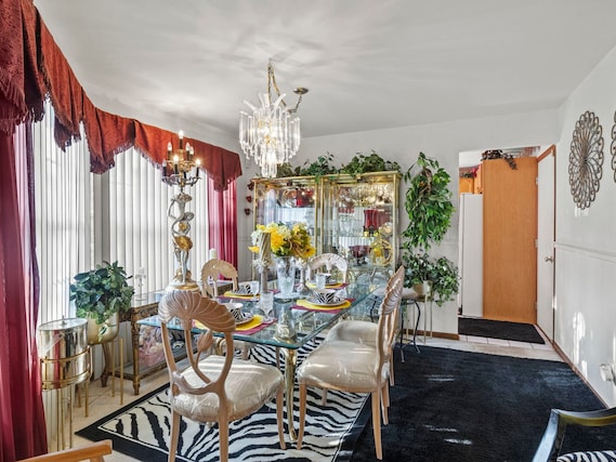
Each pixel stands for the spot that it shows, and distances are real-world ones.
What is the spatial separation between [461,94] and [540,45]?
0.87 m

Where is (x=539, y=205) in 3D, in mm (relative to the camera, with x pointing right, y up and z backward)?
(2864, 321, -4247)

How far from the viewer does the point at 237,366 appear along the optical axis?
6.18ft

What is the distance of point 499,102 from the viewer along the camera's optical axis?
331cm

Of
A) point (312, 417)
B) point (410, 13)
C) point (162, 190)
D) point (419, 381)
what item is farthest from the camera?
point (162, 190)

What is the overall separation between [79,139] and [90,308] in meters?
1.12

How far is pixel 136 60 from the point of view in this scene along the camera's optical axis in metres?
2.37

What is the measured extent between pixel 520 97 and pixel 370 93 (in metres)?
1.43

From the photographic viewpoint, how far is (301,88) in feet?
9.45

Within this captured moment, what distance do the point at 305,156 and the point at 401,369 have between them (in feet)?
9.49

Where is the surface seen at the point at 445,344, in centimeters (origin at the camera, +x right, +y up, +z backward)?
(151, -125, -376)

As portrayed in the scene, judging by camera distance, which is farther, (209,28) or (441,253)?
(441,253)

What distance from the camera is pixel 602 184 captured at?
248 cm

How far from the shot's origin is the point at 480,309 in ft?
15.7

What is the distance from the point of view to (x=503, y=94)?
3.11 m

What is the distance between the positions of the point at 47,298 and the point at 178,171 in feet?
3.93

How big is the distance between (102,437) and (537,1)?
3469 mm

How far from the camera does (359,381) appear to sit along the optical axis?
189 cm

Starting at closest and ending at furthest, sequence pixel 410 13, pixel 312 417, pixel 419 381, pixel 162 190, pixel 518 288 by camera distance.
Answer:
pixel 410 13
pixel 312 417
pixel 419 381
pixel 162 190
pixel 518 288

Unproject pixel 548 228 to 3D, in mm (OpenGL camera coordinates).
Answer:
(2702, 24, -3864)

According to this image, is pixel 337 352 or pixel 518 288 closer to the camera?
pixel 337 352

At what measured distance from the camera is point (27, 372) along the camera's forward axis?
4.97 ft
